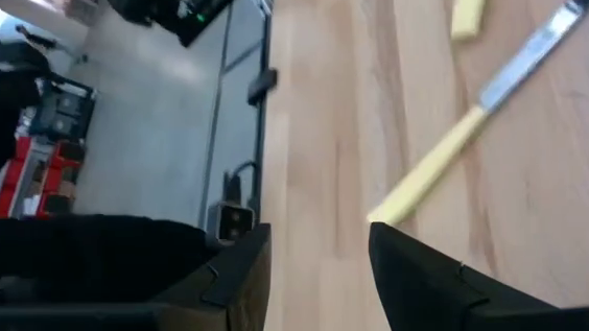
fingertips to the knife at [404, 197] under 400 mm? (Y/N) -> Y
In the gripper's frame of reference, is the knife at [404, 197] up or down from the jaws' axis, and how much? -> down by 44 mm
